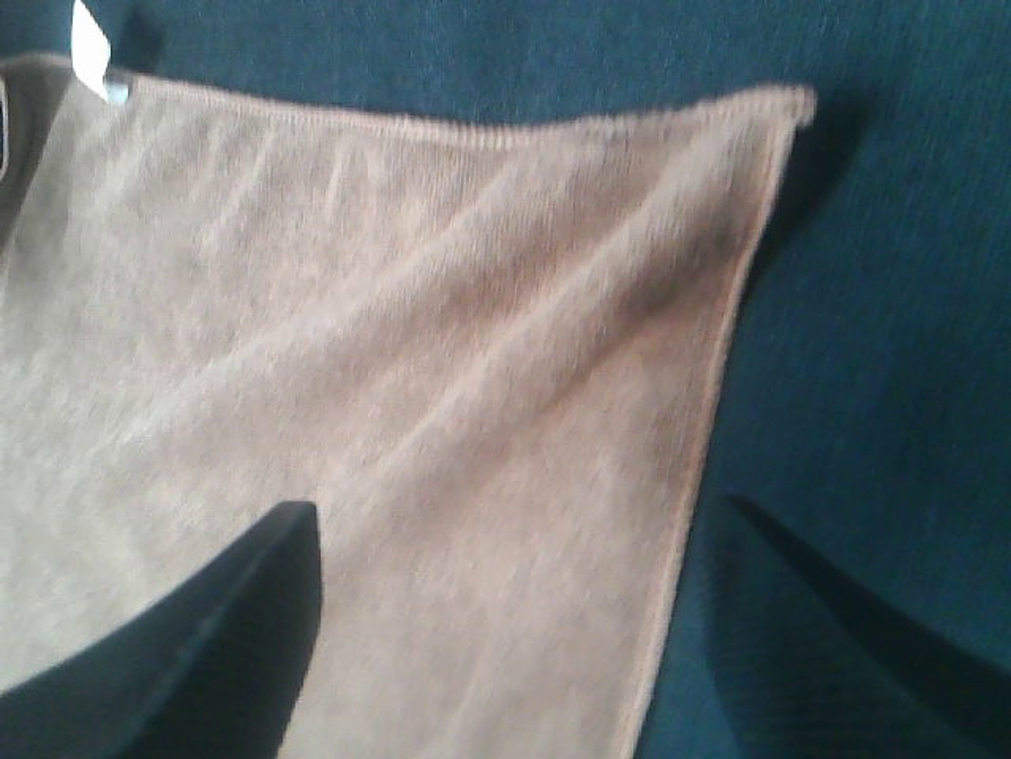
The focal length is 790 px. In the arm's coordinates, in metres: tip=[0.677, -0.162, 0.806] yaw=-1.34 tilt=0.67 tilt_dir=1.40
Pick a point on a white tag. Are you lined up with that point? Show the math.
White tag: pixel (89, 46)
Spot straight below the gripper: (677, 465)
Gap right in the picture ≈ -0.240 m
Gap up in the picture ≈ 0.122 m
Picture right, in the arm's axes = (cos(yaw), sin(yaw)) = (cos(-1.34), sin(-1.34)) = (0.229, -0.973)
Picture up, in the arm's axes = (-sin(yaw), cos(yaw)) = (0.973, 0.229)
Move = gap right · picture right + gap up · picture up = -0.240 · (0.229, -0.973) + 0.122 · (0.973, 0.229) = (0.064, 0.261) m
New position = tip + move = (0.677, -0.162) + (0.064, 0.261) = (0.741, 0.099) m
Distance to move = √(0.064² + 0.261²) = 0.269 m
Lined up (within 0.02 m)? 0.269 ≥ 0.02, so no
